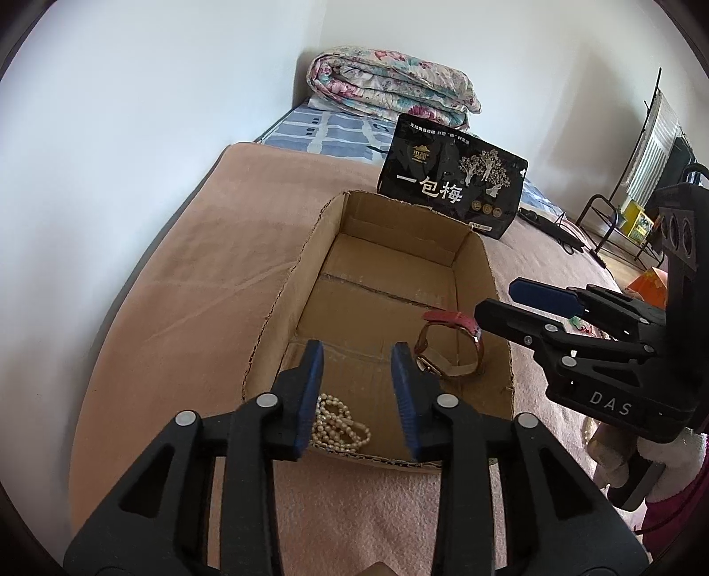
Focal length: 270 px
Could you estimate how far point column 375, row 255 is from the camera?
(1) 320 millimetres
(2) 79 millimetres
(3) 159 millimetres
(1) 320 millimetres
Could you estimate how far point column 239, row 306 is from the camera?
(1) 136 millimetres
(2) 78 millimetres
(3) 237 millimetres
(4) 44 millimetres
(3) 237 millimetres
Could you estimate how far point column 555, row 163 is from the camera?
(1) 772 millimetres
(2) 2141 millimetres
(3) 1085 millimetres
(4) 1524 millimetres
(4) 1524 millimetres
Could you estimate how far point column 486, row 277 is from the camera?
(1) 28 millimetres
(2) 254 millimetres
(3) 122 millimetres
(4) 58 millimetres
(2) 254 millimetres
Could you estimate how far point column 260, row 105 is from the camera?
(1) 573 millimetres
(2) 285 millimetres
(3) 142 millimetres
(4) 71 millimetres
(1) 573 millimetres
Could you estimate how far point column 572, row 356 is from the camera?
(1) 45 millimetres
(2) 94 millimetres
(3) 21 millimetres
(2) 94 millimetres
